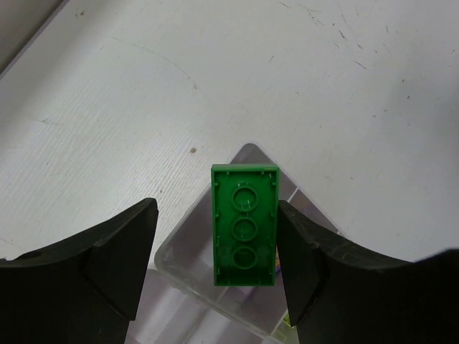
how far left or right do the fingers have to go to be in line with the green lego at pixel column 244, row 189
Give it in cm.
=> Right 1.5 cm.
